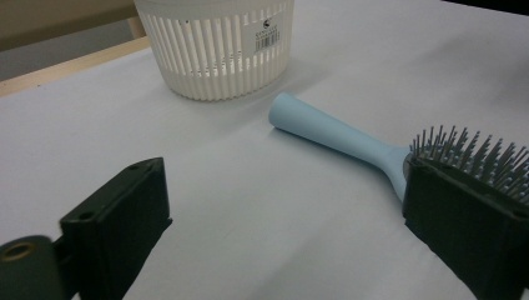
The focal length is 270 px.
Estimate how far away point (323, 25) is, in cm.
43.2
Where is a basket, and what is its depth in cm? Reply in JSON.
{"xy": [216, 49], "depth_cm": 23.1}
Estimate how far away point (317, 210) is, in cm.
18.8
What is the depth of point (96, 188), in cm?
20.5
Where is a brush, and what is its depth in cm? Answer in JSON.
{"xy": [349, 134], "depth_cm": 21.2}
